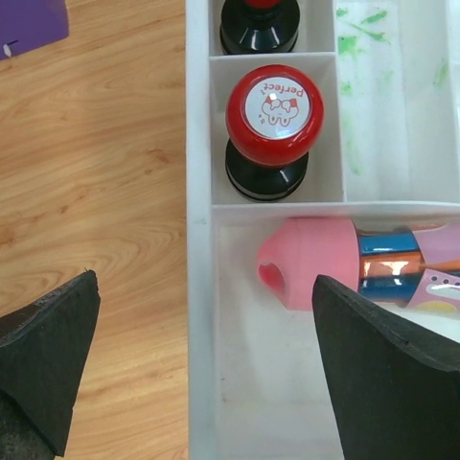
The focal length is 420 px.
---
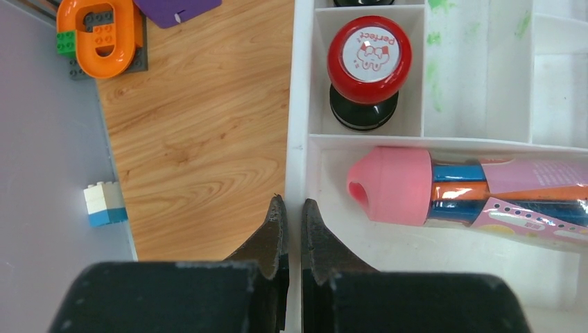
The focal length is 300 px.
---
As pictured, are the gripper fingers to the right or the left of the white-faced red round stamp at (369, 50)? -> left
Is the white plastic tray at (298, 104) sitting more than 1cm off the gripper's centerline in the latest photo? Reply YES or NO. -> YES
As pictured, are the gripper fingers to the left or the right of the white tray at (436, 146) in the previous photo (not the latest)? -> left
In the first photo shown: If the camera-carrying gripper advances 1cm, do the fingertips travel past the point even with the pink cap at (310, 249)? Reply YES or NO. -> NO
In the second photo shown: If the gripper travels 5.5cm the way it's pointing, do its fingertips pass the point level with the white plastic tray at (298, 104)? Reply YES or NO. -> YES
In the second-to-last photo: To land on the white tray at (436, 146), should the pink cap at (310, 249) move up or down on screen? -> up
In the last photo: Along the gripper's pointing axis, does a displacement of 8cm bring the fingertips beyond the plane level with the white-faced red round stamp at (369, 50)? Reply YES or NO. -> YES
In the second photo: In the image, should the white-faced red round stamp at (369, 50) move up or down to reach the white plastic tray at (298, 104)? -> down
